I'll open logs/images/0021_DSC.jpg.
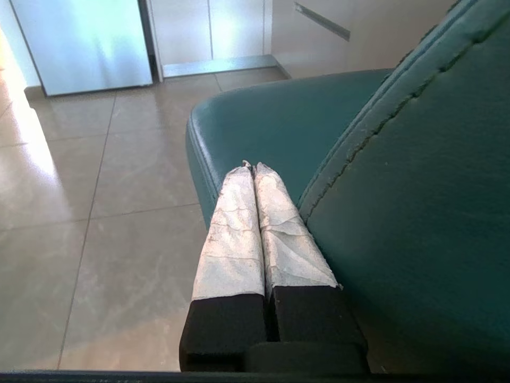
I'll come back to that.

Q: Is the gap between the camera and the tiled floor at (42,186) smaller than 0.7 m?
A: No
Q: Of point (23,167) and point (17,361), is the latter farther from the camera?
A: No
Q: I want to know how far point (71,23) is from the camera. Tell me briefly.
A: About 1.60 m from the camera.
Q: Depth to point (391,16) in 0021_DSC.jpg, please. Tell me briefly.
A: Around 0.82 m.
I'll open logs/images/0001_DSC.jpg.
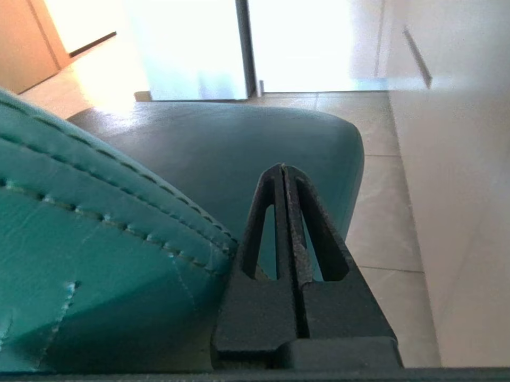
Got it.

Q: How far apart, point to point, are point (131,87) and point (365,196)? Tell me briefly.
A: roughly 1.65 m
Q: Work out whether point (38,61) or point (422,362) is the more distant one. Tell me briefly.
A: Point (38,61) lies farther out.
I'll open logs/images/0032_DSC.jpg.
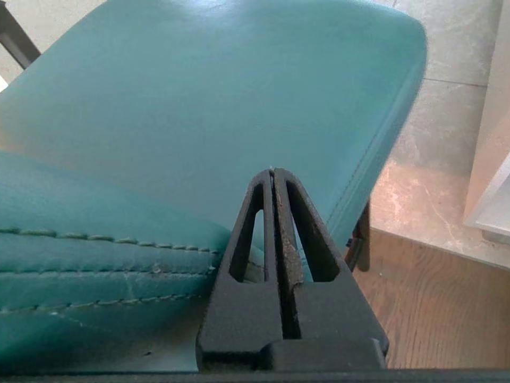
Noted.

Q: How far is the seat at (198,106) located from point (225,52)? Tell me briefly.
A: Just about 0.07 m.
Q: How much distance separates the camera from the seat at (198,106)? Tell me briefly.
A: The camera is 0.31 m from the seat at (198,106).
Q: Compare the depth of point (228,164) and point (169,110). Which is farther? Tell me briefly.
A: It would be point (169,110).
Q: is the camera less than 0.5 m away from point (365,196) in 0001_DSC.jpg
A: No
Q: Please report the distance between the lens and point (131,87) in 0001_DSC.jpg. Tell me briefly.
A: Roughly 2.11 m from the viewpoint.
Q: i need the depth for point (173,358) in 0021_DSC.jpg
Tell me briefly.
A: It's 0.73 m away.
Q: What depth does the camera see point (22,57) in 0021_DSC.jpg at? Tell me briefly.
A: Approximately 1.60 m.
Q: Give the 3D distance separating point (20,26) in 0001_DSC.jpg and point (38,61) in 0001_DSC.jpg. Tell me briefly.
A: Looks like 0.23 m.
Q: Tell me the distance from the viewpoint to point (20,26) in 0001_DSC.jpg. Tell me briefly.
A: Maybe 2.17 m.
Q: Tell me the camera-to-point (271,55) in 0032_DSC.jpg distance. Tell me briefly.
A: Depth: 0.32 m.
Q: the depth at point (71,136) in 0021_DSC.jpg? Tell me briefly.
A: Close to 1.47 m.
